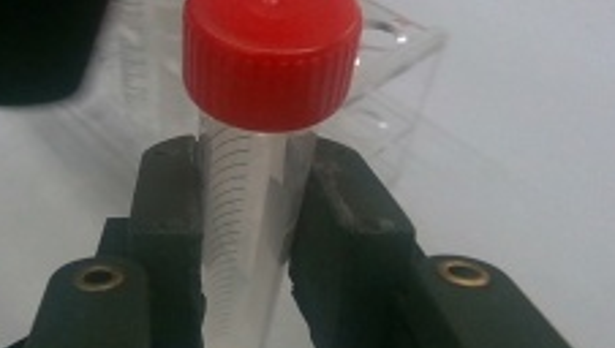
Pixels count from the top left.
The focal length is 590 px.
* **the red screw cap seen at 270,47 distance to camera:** 6.2 cm.
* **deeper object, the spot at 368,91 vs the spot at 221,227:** The spot at 368,91.
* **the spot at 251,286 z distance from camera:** 9.6 cm.
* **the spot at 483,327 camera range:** 6.7 cm.
